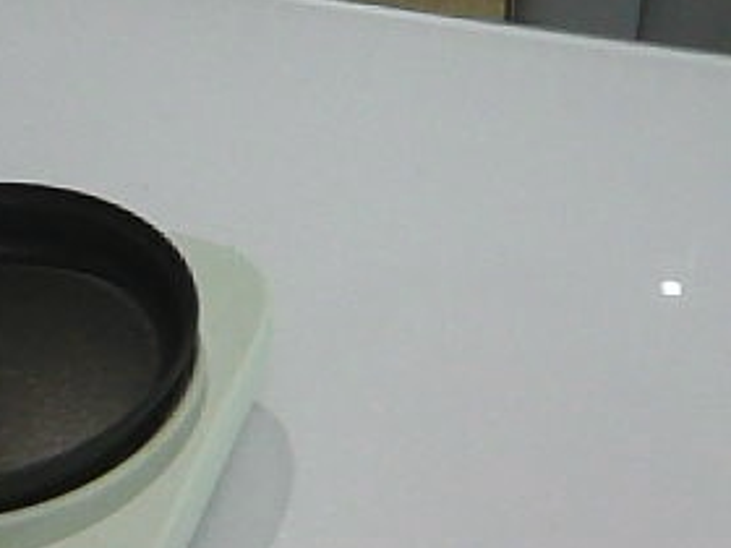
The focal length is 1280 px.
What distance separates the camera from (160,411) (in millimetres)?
436

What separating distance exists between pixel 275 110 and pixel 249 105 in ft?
0.049

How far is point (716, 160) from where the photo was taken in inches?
27.32

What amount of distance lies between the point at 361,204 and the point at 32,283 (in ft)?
0.645

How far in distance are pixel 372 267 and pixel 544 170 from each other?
12.4cm

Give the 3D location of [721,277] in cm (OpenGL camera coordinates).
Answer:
(17.0, -0.2, -61.4)

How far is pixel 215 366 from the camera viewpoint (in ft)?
1.536

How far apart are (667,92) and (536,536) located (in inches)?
13.69

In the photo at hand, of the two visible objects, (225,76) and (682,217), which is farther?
(225,76)

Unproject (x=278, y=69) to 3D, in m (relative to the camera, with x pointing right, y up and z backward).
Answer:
(-0.050, 0.117, -0.752)

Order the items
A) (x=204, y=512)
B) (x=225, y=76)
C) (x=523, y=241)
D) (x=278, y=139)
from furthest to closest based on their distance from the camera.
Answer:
(x=225, y=76), (x=278, y=139), (x=523, y=241), (x=204, y=512)

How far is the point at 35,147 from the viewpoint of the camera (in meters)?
0.682

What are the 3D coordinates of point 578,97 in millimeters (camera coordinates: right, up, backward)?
(121, 99, -739)

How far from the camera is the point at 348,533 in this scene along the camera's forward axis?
0.483 meters

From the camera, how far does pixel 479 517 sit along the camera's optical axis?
49.1 centimetres

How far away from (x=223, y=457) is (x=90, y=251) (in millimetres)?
105

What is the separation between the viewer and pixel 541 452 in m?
0.520

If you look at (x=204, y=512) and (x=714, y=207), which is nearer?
(x=204, y=512)

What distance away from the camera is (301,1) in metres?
0.818

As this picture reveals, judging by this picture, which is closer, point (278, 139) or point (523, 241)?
point (523, 241)

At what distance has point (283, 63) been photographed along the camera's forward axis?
75.7cm

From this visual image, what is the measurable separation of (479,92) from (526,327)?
0.204 m

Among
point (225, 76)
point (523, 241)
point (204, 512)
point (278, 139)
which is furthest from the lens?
point (225, 76)
